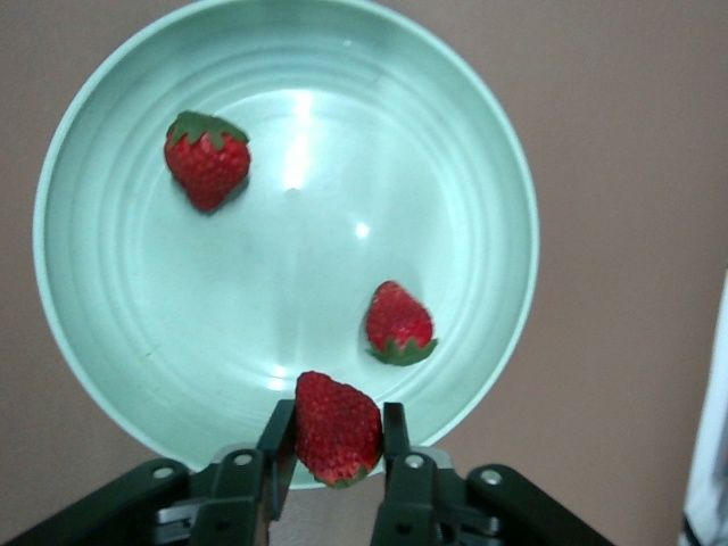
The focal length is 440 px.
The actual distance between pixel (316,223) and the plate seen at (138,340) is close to 90 millimeters.
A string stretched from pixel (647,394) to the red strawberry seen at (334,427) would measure 205 millimeters.
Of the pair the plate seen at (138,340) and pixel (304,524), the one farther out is pixel (304,524).
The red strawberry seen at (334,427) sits 140 millimeters from the camera.
